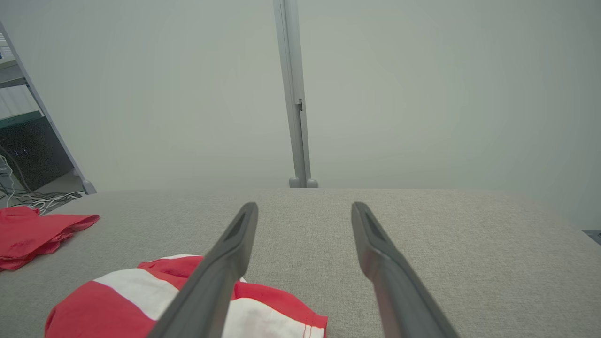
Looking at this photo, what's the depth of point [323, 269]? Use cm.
Around 28.0 centimetres.
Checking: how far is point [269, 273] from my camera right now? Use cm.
Around 28.2 centimetres.
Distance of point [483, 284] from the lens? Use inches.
Around 9.7 inches.
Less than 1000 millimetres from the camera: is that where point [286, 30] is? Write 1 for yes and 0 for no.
1
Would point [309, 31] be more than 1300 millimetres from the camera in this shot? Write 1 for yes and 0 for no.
0
